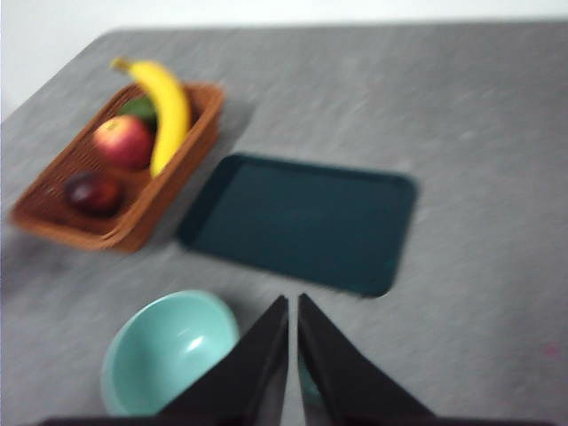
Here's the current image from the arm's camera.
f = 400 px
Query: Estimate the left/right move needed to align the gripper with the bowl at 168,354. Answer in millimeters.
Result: That's 124 millimeters to the left.
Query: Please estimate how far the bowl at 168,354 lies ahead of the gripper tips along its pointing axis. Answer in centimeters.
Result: Estimated 22.0 centimeters.
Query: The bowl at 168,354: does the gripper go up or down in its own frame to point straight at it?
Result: The gripper should go down.
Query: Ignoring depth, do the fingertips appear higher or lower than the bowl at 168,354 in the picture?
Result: The fingertips are higher in the picture.
